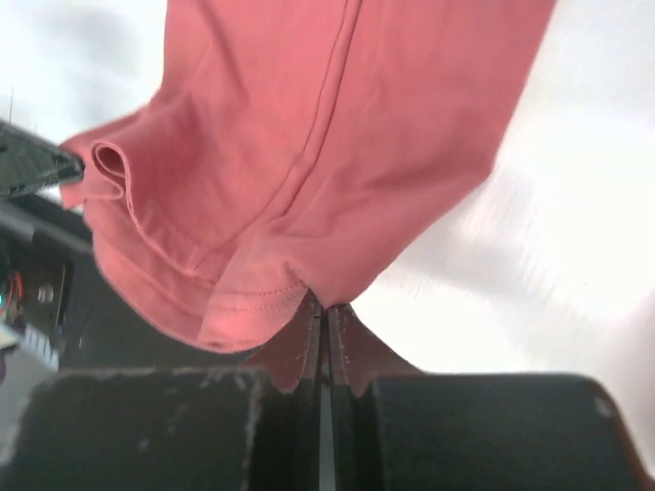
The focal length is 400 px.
**Of the two, point (375, 291) and point (285, 466), which one is farther back?**
point (375, 291)

**If I'm looking through this camera, how far away is point (193, 73)? (in cm) Number only.**
27

**Do you think point (480, 370) or point (60, 216) is closer to the camera?**
point (480, 370)

